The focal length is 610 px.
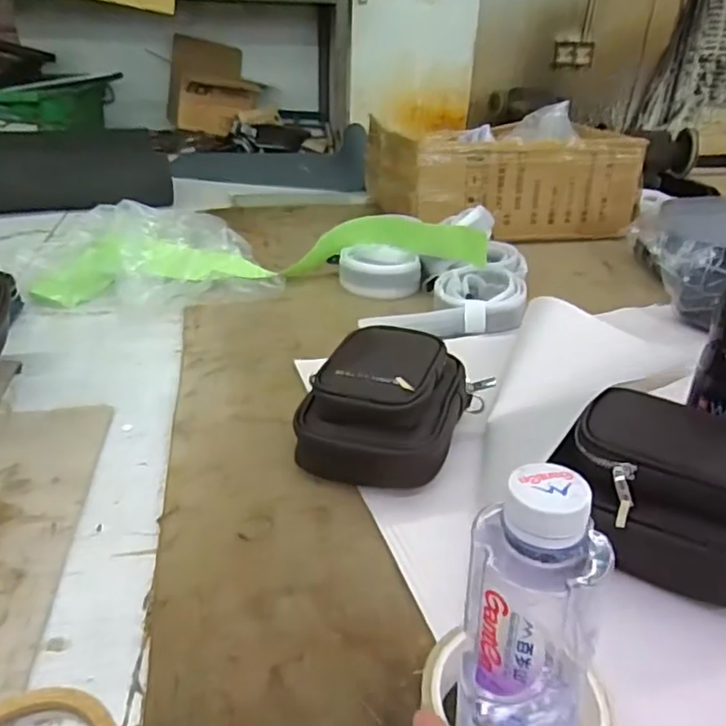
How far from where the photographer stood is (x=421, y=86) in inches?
80.01

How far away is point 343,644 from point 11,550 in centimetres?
25.2

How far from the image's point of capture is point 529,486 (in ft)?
0.77

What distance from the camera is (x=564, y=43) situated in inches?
91.52

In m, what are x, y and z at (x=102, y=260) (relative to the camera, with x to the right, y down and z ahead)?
(-0.354, -0.139, 0.825)

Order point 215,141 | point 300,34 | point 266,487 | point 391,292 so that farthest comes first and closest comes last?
point 300,34 → point 215,141 → point 391,292 → point 266,487

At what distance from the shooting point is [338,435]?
0.48 m

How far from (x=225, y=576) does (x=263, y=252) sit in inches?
26.37

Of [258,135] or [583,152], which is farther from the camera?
[258,135]

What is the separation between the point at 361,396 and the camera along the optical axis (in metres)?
0.48

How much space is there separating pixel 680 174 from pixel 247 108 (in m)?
1.53

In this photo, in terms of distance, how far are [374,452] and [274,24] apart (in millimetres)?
2194

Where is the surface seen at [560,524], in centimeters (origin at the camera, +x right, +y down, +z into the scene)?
(7.4, 6.0, 22.7)

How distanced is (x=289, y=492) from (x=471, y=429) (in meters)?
0.17

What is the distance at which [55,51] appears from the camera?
204.4cm

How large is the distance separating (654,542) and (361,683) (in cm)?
20.7

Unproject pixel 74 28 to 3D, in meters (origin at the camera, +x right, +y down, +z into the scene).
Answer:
(-0.948, -1.099, 1.998)

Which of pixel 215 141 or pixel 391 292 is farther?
pixel 215 141

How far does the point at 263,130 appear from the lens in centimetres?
204.1

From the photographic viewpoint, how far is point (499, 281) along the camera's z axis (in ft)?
2.63

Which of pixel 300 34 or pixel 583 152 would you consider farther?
pixel 300 34

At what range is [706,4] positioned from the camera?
7.477 ft

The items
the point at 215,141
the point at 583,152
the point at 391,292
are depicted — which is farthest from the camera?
the point at 215,141
